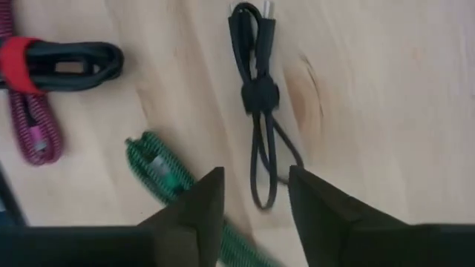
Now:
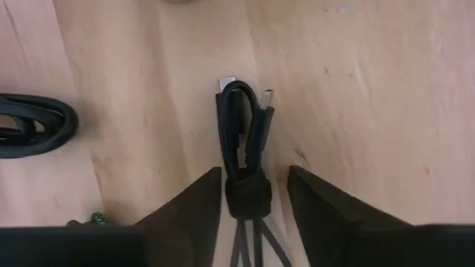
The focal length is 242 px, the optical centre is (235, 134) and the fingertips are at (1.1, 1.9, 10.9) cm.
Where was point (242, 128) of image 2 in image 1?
[251, 44]
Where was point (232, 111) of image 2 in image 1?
[242, 30]
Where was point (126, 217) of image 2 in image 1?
[169, 138]
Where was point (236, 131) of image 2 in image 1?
[246, 47]
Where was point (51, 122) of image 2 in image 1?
[102, 57]
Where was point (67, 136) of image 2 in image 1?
[115, 69]
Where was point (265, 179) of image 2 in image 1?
[273, 83]
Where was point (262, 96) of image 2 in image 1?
[263, 6]
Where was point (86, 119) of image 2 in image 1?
[128, 60]
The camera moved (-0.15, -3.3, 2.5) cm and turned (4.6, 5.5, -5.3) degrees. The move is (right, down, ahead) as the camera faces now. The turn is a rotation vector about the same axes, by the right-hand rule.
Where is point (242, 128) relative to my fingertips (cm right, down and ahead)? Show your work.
Same point in image 1: (251, 44)
Lens distortion: small
With the camera's turn undone = (251, 44) rotated by (-4.6, -5.5, 5.3) degrees = (235, 66)
Disparity in y = 66 - 128 = -62 px
Pixels from centre = 66 - 134 = -68 px
Depth = (focal length · move down - pixels from centre · move ahead) / disparity = (242 · (-3.3) - (-68) · 2.5) / (-62) = (-798.6 - (-170)) / (-62) = -628.6 / (-62) = 10.1 cm
Right of the camera = (x - centre x) · depth / focal length = (242 - 235) · 10.1 / 242 = 0.3 cm
Down from the camera = (y - centre y) · depth / focal length = (128 - 134) · 10.1 / 242 = -0.3 cm
From the fingertips = (right, down, depth) - fingertips = (0.3, -0.3, 10.1) - (1.1, 1.9, 10.9) = (-0.8, -2.2, -0.8) cm
Between the fingers? no
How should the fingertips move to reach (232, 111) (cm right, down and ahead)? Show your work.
Same point in image 1: (242, 30)
Lens distortion: small
With the camera's turn undone = (242, 30) rotated by (-4.6, -5.5, 5.3) degrees = (227, 52)
Disparity in y = 52 - 111 = -59 px
Pixels from centre = 52 - 134 = -82 px
Depth = (focal length · move down - pixels from centre · move ahead) / disparity = (242 · (-3.3) - (-82) · 2.5) / (-59) = (-798.6 - (-205)) / (-59) = -593.6 / (-59) = 10.1 cm
Right of the camera = (x - centre x) · depth / focal length = (232 - 235) · 10.1 / 242 = -0.1 cm
Down from the camera = (y - centre y) · depth / focal length = (111 - 134) · 10.1 / 242 = -1.0 cm
From the fingertips = (right, down, depth) - fingertips = (-0.1, -1.0, 10.1) - (1.1, 1.9, 10.9) = (-1.2, -2.9, -0.8) cm
Between the fingers? no
